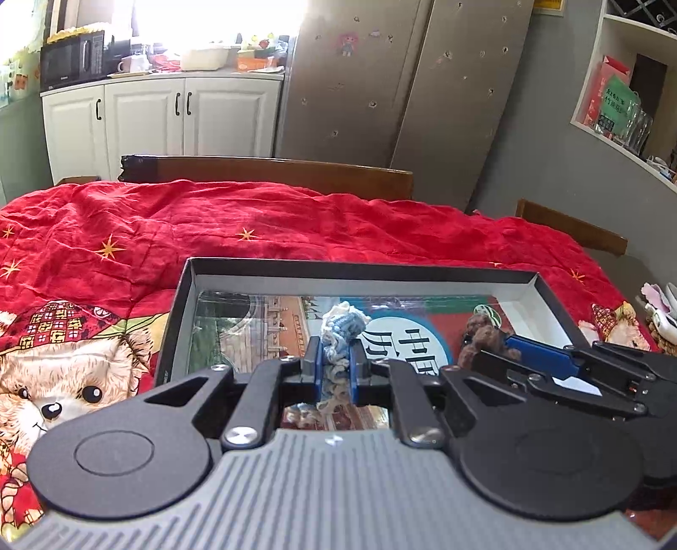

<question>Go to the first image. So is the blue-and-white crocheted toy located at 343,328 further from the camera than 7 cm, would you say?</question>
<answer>yes</answer>
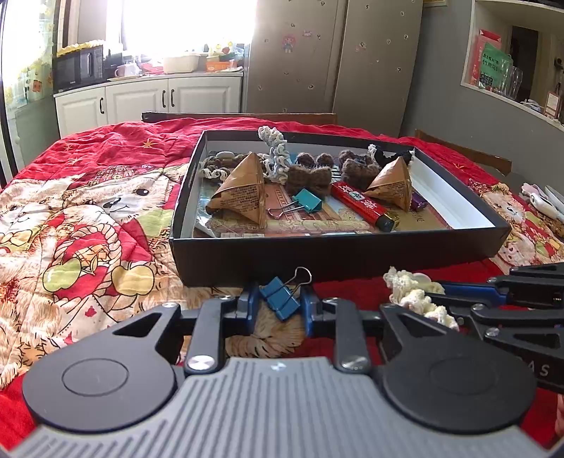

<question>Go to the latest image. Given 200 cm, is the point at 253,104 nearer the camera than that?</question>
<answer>yes</answer>
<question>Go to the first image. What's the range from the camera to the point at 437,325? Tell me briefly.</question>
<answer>Around 23.7 cm.</answer>
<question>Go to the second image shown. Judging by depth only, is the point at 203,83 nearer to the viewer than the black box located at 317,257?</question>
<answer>no</answer>
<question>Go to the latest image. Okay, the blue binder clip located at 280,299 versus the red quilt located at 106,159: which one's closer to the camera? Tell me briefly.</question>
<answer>The blue binder clip, I think.</answer>
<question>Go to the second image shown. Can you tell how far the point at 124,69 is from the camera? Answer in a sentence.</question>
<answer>It's about 128.3 cm away.</answer>
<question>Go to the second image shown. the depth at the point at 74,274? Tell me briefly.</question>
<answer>Somewhere near 15.0 cm.</answer>
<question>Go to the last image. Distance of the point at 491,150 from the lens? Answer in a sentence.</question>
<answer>It's about 83.3 cm away.</answer>
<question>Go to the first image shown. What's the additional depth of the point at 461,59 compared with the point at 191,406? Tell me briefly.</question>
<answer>Around 88.4 cm deeper.</answer>
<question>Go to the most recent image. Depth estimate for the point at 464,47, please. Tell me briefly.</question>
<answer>Roughly 83.0 cm.</answer>
